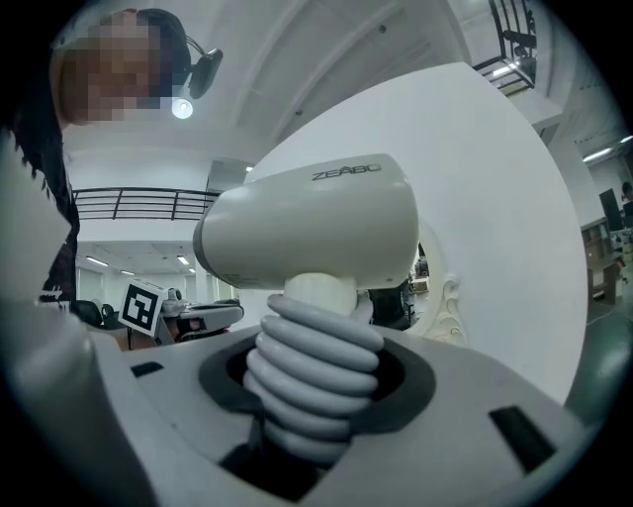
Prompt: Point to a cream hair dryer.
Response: column 307, row 227

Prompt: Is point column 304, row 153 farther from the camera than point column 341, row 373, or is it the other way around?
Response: Point column 304, row 153.

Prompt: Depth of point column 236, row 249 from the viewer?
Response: 0.088 m.

